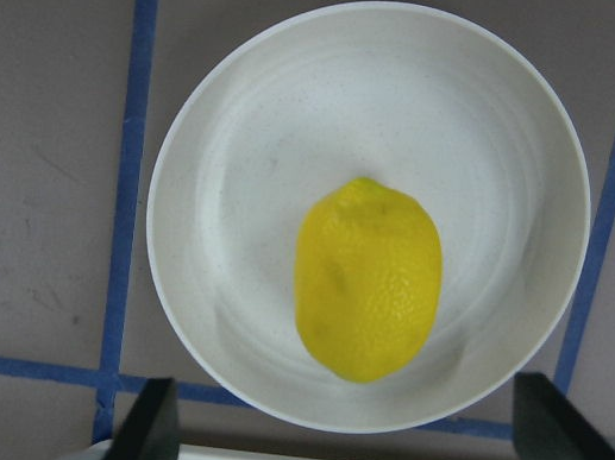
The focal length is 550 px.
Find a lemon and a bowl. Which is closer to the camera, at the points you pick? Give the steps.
Lemon: at (368, 247), depth ≈ 21.0 cm
Bowl: at (400, 94), depth ≈ 25.5 cm
Depths: 21.0 < 25.5
Closer to the camera: lemon
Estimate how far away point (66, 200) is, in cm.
26.5
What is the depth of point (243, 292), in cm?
27.2
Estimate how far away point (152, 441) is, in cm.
12.2
